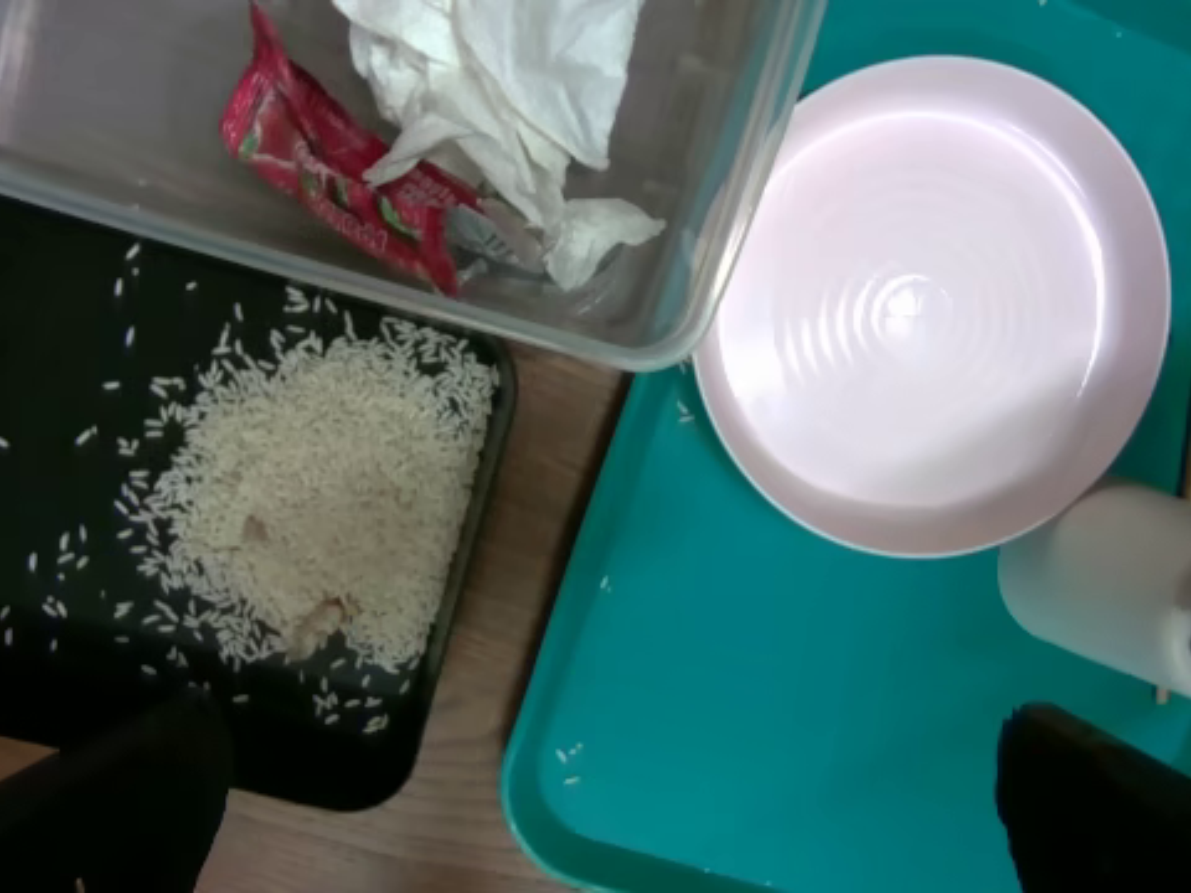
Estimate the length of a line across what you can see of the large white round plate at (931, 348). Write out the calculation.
Actual size: about 18.9 cm
Opposite edges: (855, 546), (1041, 80)
Apparent size = sqrt((1041 - 855)^2 + (546 - 80)^2) = 502 px
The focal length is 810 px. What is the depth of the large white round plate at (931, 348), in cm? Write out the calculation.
Depth = focal length * actual size / apparent size = 810 * 18.9 / 502 = 30.5 cm
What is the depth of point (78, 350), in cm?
29.8
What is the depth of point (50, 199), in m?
0.198
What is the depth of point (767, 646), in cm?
33.5
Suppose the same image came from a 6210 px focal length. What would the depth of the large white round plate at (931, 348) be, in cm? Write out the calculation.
Depth = focal length * actual size / apparent size = 6210 * 18.9 / 502 = 233.8 cm
